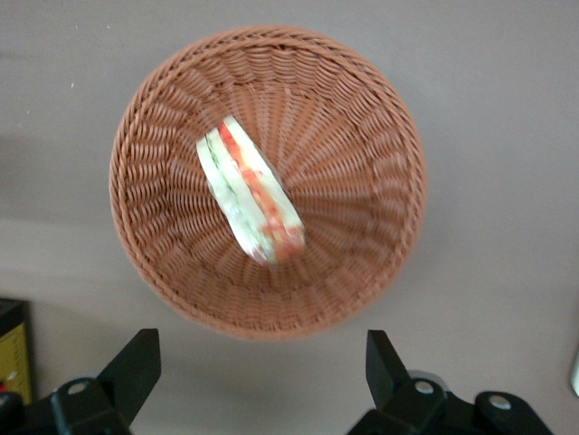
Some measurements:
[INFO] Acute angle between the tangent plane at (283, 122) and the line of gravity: 89°
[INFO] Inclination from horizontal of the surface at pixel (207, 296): 61°
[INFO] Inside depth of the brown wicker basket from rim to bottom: 45 mm
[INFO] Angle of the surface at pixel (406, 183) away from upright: 27°
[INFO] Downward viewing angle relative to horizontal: 77°
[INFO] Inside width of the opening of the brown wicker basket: 275 mm
